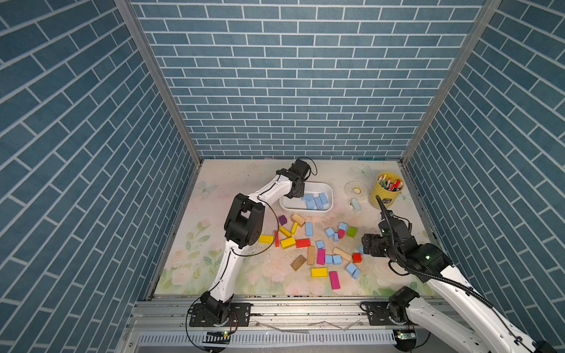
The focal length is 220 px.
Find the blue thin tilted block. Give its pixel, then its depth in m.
(319, 205), 1.031 m
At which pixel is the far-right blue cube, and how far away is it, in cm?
(310, 204), 102.9 cm
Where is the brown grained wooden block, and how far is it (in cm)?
(296, 265), 85.1 cm
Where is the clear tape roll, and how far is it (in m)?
(356, 190), 1.102 m
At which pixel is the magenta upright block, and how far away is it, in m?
(321, 253), 0.892 m
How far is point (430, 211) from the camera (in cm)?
106.0
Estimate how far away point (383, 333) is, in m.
0.724
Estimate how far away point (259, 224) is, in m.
0.609
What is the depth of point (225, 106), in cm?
101.0
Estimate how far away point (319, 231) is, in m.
0.956
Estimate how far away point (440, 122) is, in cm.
99.3
